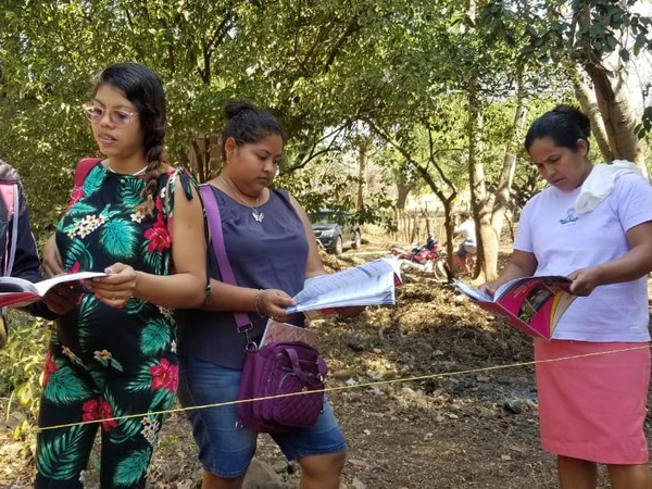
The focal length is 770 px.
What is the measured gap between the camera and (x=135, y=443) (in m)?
2.11

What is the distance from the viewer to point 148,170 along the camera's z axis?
7.10 feet

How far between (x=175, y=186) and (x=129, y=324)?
0.41 m

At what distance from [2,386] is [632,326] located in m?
3.29

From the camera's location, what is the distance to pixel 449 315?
9.02 meters

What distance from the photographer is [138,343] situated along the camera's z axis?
2.10 meters

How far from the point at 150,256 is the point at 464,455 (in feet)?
10.0

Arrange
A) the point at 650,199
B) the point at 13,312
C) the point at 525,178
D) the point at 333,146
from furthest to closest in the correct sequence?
the point at 525,178 > the point at 333,146 > the point at 13,312 > the point at 650,199

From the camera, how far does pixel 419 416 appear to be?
17.8ft

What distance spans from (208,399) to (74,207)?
743 millimetres

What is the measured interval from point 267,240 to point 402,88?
5464 mm

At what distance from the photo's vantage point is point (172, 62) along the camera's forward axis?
23.7 ft

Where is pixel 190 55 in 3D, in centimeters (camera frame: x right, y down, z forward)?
(-127, -177, 714)

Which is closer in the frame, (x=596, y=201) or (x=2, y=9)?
(x=596, y=201)

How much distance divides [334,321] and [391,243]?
18.3m

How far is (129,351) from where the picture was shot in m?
2.09

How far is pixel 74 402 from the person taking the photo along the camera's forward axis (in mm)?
2116

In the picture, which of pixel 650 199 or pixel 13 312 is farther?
pixel 13 312

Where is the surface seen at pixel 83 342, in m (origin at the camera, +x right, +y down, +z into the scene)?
(-0.67, 0.27, 2.08)

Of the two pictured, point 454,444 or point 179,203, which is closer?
point 179,203

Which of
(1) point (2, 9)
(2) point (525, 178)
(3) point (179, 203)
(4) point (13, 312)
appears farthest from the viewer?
(2) point (525, 178)

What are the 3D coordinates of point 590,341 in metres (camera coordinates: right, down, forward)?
(0.90, 0.33, 2.70)

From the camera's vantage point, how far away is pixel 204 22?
7.19 metres
